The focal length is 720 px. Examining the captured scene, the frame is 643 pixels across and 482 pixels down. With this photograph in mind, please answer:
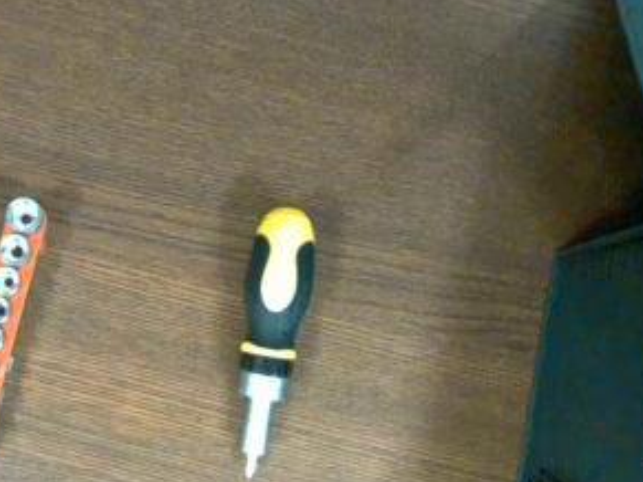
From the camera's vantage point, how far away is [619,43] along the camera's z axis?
40.9 centimetres

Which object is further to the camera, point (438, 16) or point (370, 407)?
point (438, 16)

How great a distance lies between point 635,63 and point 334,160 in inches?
5.46

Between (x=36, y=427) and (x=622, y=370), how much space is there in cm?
24.6

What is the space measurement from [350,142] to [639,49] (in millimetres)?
136

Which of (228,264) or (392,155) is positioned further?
(392,155)

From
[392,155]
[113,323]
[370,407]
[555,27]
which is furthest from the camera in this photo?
[555,27]

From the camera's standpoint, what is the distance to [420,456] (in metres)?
0.345

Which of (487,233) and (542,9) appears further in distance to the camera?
(542,9)

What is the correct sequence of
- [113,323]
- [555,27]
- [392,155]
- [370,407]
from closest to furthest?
[113,323]
[370,407]
[392,155]
[555,27]

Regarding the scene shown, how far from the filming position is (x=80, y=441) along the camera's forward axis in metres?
0.308

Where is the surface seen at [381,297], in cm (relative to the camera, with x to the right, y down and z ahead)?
(2.7, 2.7, 35.4)

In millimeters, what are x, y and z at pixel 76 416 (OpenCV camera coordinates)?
(-110, 80, 309)

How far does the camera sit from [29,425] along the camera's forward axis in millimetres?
303

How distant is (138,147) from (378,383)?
0.160m

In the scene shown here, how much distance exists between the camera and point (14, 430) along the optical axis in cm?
30.1

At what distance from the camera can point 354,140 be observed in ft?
1.196

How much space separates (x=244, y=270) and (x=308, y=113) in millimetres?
85

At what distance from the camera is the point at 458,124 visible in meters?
0.379

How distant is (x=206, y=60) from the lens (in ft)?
1.160

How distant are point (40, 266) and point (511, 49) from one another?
261 mm

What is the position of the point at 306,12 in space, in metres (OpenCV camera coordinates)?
(-0.009, -0.116, 0.371)

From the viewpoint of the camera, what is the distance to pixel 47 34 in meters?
0.336
